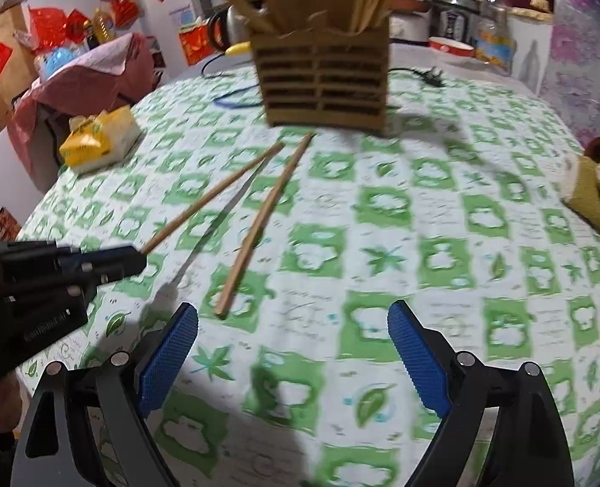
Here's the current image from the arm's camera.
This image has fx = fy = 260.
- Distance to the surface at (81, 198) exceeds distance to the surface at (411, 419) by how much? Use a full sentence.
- The surface at (81, 198) is farther from the camera than the surface at (411, 419) by 16.2 cm.
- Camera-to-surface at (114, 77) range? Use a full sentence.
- The image puts the surface at (114, 77) at a depth of 106.8 cm.
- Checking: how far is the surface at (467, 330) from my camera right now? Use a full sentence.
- In this image, the depth of the surface at (467, 330) is roughly 12.9 cm.
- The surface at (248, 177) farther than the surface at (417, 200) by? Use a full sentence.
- In this image, the surface at (248, 177) is behind the surface at (417, 200) by roughly 4.2 cm.
